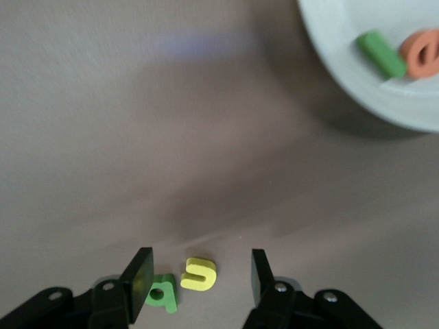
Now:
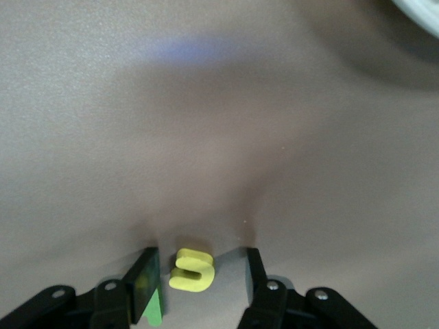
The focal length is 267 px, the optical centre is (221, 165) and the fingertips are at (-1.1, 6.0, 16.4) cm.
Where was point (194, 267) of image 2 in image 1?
[200, 272]
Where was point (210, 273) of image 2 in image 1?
[213, 276]
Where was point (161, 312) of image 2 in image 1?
[176, 302]
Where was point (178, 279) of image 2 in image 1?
[187, 281]
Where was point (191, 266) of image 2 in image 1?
[198, 271]
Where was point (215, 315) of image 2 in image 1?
[216, 309]
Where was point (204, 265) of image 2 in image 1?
[207, 270]
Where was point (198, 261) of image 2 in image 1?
[203, 267]
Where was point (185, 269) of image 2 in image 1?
[193, 273]
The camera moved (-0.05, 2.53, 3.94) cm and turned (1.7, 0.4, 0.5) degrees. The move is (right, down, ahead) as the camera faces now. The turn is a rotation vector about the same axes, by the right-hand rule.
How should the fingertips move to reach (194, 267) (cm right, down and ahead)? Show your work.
In image 1: (200, 272)
Lens distortion: small
Without the rotation = (200, 272) rotated by (-1.7, -0.4, -0.5) degrees = (199, 282)
Shift in y = 282 - 267 = 15 px
Pixels from centre = 282 - 165 = 117 px
Depth = (focal length * move down - pixels from centre * move ahead) / shift = (267 * 2.53 - 117 * 3.94) / 15 = (675.51 - 460.98) / 15 = 214.53 / 15 = 14.3 cm
Right of the camera = (x - centre x) * depth / focal length = (194 - 221) * 14.3 / 267 = -1.4 cm
Down from the camera = (y - centre y) * depth / focal length = (267 - 165) * 14.3 / 267 = 5.5 cm
From the fingertips = (right, down, depth) - fingertips = (-1.4, 5.5, 14.3) - (-1.1, 6.0, 16.4) = (-0.3, -0.5, -2.1) cm
Would closing now pinch that exact spot? yes
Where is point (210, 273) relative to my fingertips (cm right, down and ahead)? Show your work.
In image 1: (213, 276)
Lens distortion: small
Without the rotation = (213, 276) rotated by (-1.7, -0.4, -0.5) degrees = (212, 286)
Shift in y = 286 - 273 = 13 px
Pixels from centre = 286 - 165 = 121 px
Depth = (focal length * move down - pixels from centre * move ahead) / shift = (267 * 2.53 - 121 * 3.94) / 13 = (675.51 - 476.74) / 13 = 198.77 / 13 = 15.3 cm
Right of the camera = (x - centre x) * depth / focal length = (210 - 221) * 15.3 / 267 = -0.6 cm
Down from the camera = (y - centre y) * depth / focal length = (273 - 165) * 15.3 / 267 = 6.2 cm
From the fingertips = (right, down, depth) - fingertips = (-0.6, 6.2, 15.3) - (-1.1, 6.0, 16.4) = (0.5, 0.2, -1.1) cm
Would closing now pinch that exact spot? yes
